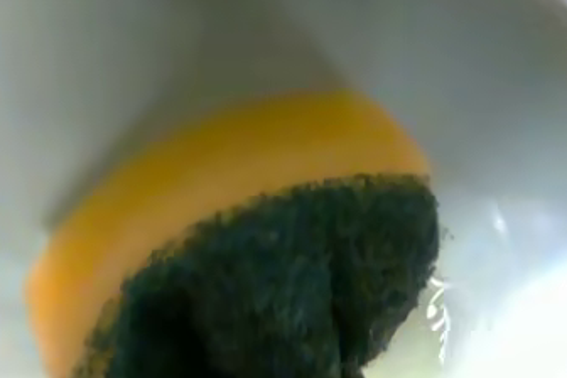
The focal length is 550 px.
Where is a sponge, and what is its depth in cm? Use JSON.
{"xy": [228, 279], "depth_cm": 7.3}
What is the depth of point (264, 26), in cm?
7.7
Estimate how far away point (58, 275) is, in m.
0.085
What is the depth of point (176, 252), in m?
0.077
